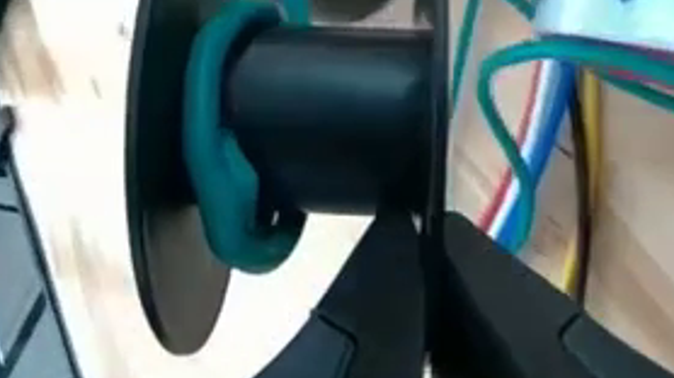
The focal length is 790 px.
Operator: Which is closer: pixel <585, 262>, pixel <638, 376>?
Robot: pixel <638, 376>
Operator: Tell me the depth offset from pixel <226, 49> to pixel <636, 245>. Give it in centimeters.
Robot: 14.1
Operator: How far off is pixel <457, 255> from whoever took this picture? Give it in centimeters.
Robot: 8.8
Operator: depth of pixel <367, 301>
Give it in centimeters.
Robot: 7.5
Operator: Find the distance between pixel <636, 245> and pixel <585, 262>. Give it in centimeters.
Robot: 1.8
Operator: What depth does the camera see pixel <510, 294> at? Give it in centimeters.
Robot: 7.7
